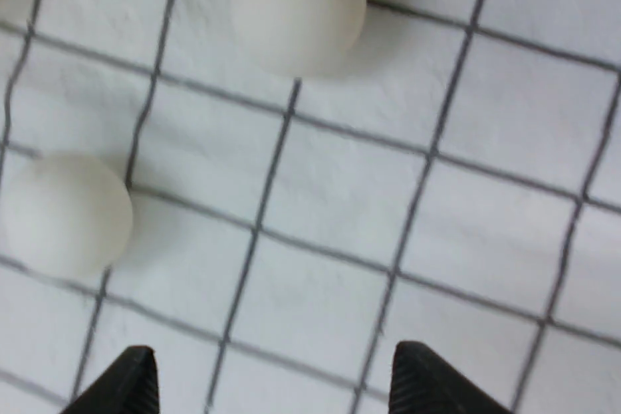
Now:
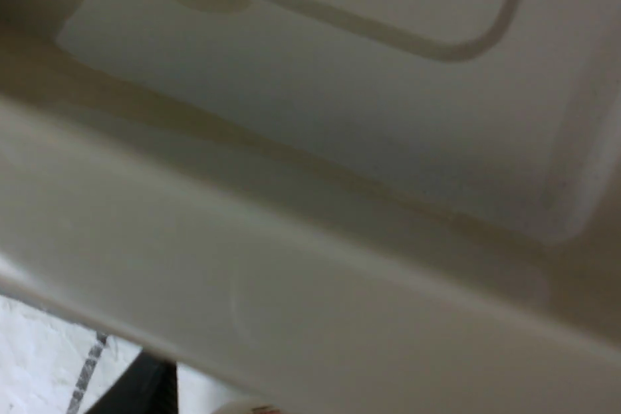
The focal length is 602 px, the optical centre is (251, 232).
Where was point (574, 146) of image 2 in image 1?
out of view
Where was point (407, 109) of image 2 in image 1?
out of view
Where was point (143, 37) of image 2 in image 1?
out of view
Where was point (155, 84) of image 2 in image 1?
out of view
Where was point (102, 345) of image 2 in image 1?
out of view
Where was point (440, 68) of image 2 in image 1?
out of view
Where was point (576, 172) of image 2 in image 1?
out of view
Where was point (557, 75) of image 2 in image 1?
out of view
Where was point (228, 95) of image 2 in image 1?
out of view
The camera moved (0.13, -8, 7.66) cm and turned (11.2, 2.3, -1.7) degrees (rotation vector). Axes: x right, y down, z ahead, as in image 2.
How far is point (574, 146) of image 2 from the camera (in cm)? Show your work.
Match in image 1: out of view, so can't triangulate
Depth ~ 13.3 cm
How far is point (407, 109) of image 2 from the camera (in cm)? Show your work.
Match in image 1: out of view, so can't triangulate
Depth ~ 13.7 cm
